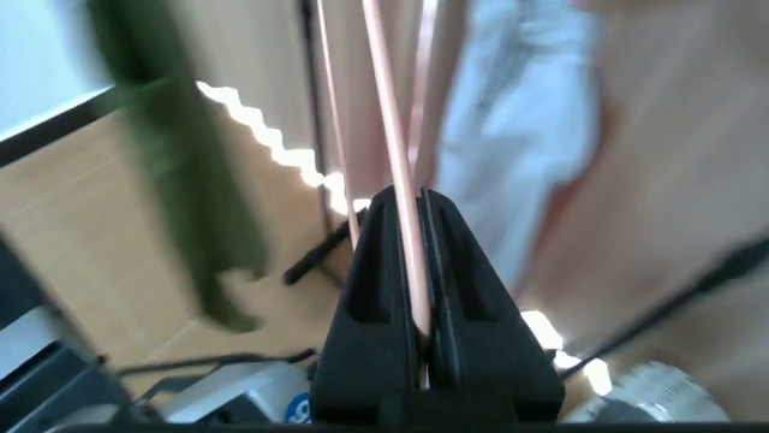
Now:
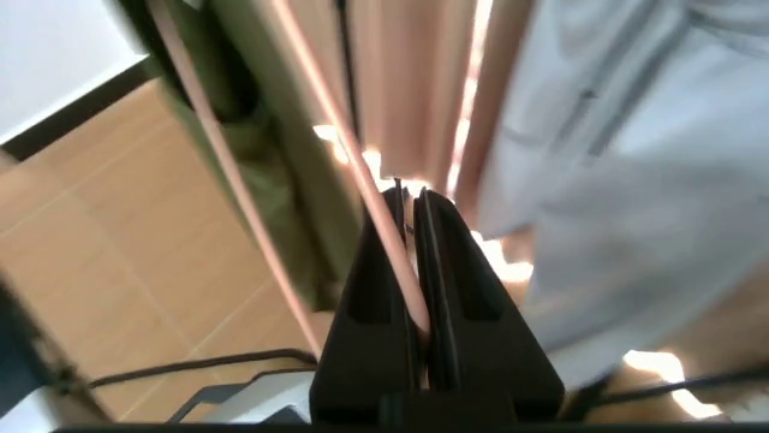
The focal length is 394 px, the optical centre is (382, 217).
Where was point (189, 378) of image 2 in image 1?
[147, 379]
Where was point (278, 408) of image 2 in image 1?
[233, 395]
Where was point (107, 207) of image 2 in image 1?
[78, 217]
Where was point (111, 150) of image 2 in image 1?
[86, 165]
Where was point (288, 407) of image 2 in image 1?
[244, 394]
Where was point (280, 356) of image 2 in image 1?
[239, 358]
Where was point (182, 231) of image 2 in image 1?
[151, 241]
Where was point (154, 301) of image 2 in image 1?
[118, 306]
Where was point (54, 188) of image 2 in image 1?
[25, 197]
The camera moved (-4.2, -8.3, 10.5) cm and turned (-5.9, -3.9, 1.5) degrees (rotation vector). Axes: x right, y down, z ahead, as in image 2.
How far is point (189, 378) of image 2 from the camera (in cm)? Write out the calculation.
Match in image 1: (147, 379)
Lens distortion: small
Without the rotation = (147, 379) rotated by (5.9, 3.9, -1.5) degrees = (193, 334)
Parallax in y = 334 - 378 = -44 px
Pixels from centre = 334 - 217 = 117 px
Depth = (focal length × move down - pixels from centre × move ahead) / parallax = (394 × (-8.3) - 117 × 10.5) / (-44) = (-3270.2 - 1228.5) / (-44) = -4498.7 / (-44) = 102.2 cm
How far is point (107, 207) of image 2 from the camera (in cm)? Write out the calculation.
Match in image 1: (78, 217)
Lens distortion: small
Without the rotation = (78, 217) rotated by (5.9, 3.9, -1.5) degrees = (117, 185)
Parallax in y = 185 - 207 = -22 px
Pixels from centre = 185 - 217 = -32 px
Depth = (focal length × move down - pixels from centre × move ahead) / parallax = (394 × (-8.3) - (-32) × 10.5) / (-22) = (-3270.2 - (-336)) / (-22) = -2934.2 / (-22) = 133.4 cm
